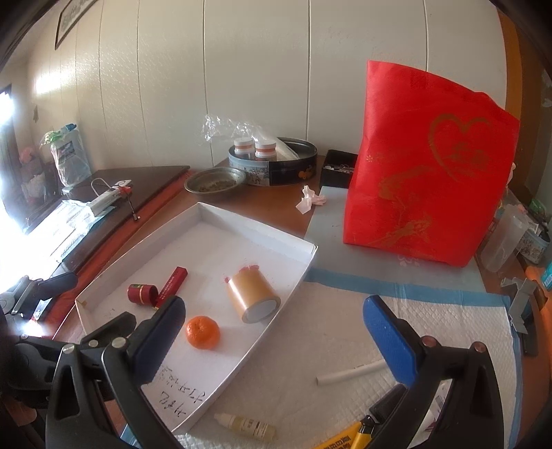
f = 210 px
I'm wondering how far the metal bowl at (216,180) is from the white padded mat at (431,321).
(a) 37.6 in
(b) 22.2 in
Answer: (b)
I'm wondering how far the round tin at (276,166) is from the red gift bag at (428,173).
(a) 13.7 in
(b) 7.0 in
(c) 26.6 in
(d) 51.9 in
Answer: (a)
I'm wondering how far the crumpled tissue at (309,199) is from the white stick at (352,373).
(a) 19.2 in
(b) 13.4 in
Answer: (b)
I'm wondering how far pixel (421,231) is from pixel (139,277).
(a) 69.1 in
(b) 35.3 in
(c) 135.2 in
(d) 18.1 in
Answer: (d)
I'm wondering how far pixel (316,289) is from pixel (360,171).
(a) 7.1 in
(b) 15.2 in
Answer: (a)
